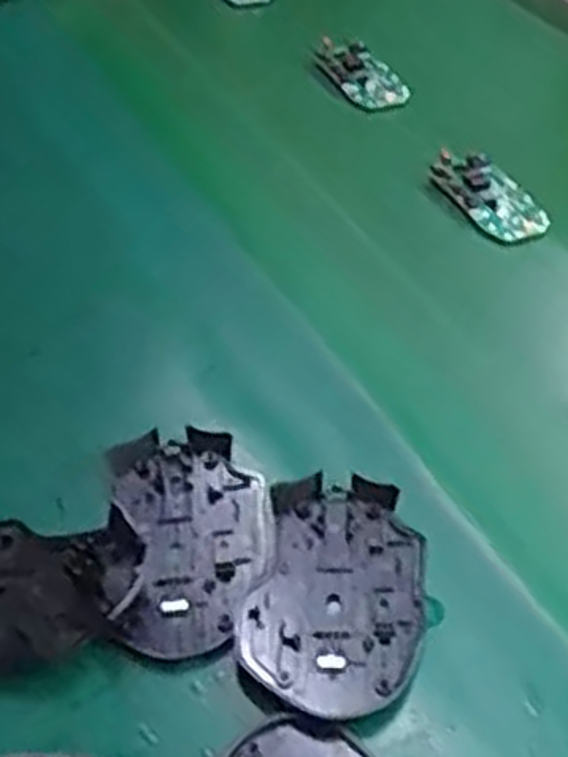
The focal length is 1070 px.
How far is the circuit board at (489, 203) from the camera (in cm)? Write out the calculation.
Endpoints: (442, 149), (533, 240)
Physical span ~ 8.1 cm
Apparent span = sqrt((533 - 442)**2 + (240 - 149)**2) = 129 px
Depth = focal length * physical span / apparent span = 1070 * 8.1 / 129 = 67.2 cm
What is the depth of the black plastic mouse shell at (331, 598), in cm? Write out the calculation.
Endpoints: (318, 473), (320, 719)
Physical span ~ 10.1 cm
Apparent span = sqrt((320 - 318)**2 + (719 - 473)**2) = 246 px
Depth = focal length * physical span / apparent span = 1070 * 10.1 / 246 = 43.9 cm
